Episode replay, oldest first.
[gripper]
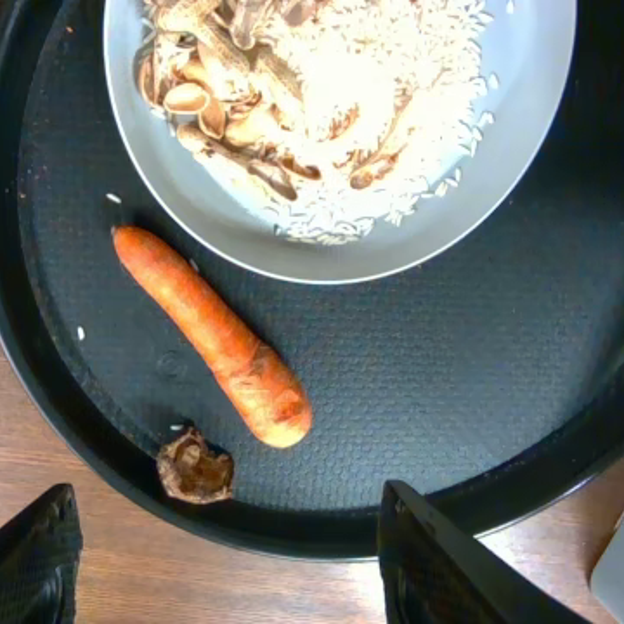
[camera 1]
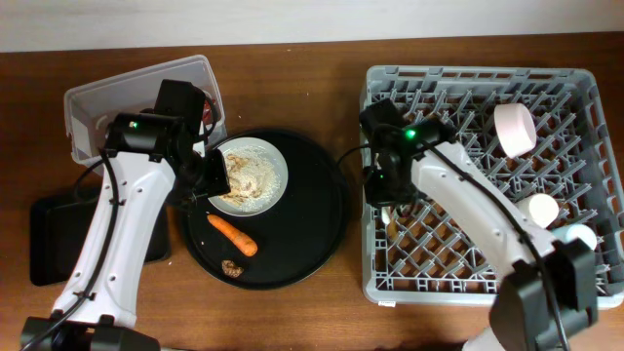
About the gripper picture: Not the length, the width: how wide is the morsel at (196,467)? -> approx. 40 millimetres
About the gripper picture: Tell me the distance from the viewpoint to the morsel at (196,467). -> approx. 284 millimetres
